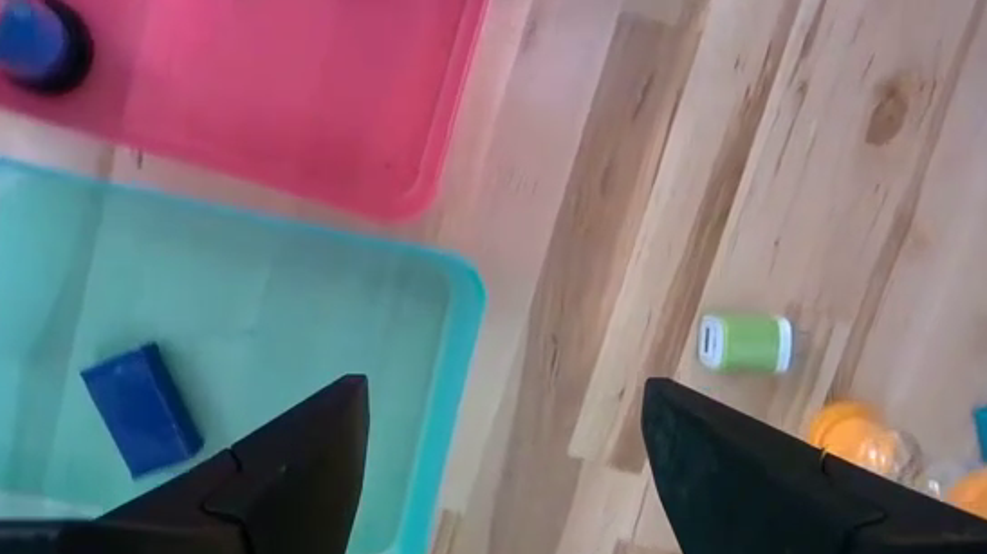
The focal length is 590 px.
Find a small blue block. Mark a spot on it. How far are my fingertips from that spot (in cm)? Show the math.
Where the fingertips would meet: at (507, 415), depth ≈ 11.0 cm
Small blue block: at (139, 408), depth ≈ 28.9 cm
Ahead = object depth − fingertip depth = 28.9 − 11.0 = 17.9 cm
Right of the fingertips ≈ -16.6 cm
Down from the fingertips ≈ 2.9 cm
Distance = √(ahead² + right² + down²) = √(17.9² + (-16.6)² + 2.9²) = 24.6 cm
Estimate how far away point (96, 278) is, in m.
0.299
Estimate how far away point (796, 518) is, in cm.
6.5
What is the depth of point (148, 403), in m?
0.289
